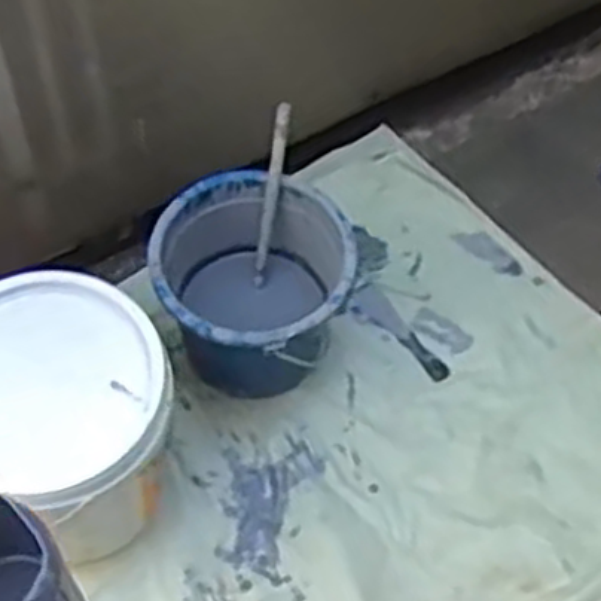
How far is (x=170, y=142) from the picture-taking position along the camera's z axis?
168.8 cm

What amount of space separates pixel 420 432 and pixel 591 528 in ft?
0.934

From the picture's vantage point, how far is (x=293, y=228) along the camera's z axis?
1.665m

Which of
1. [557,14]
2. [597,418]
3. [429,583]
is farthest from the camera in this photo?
[557,14]

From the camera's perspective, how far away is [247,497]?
160.4 centimetres

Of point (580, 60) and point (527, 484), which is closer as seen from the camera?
point (527, 484)

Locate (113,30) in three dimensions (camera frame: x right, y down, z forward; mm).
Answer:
(-266, -385, 1500)

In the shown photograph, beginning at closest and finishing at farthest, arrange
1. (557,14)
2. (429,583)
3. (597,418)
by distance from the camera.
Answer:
(429,583) < (597,418) < (557,14)

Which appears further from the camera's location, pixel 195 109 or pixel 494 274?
pixel 494 274

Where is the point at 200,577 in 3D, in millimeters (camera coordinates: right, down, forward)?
(-146, 401, 1546)

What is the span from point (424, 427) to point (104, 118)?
688 millimetres

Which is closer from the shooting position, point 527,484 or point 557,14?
point 527,484

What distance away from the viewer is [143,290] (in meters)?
1.748

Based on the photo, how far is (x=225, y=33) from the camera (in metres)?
1.594

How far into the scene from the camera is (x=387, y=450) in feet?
5.412

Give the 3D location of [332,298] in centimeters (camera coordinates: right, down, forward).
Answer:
(4.4, -0.3, 147.7)

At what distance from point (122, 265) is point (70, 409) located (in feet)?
1.755

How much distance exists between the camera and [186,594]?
5.028 ft

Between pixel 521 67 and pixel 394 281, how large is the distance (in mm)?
553

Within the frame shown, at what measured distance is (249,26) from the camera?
1602mm

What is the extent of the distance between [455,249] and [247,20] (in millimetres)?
542

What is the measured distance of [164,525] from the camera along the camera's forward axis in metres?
1.601

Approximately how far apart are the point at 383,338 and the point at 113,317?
519 millimetres
